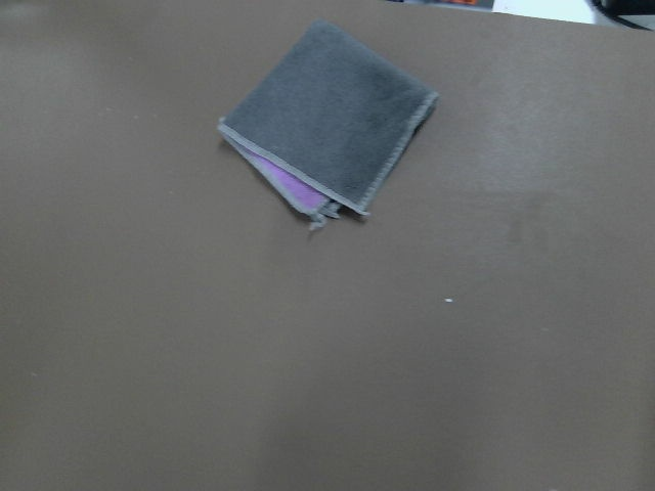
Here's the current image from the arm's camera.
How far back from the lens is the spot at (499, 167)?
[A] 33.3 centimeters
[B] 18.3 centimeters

[A] 33.3 centimeters

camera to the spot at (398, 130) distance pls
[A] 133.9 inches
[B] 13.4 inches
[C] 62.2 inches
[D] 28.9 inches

[B] 13.4 inches

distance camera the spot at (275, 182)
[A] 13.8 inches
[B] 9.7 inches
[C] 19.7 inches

[A] 13.8 inches

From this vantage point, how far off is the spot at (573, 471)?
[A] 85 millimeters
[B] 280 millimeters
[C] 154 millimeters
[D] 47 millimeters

[B] 280 millimeters

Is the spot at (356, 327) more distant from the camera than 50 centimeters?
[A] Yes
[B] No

[B] No

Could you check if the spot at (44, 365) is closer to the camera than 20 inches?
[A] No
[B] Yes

[B] Yes

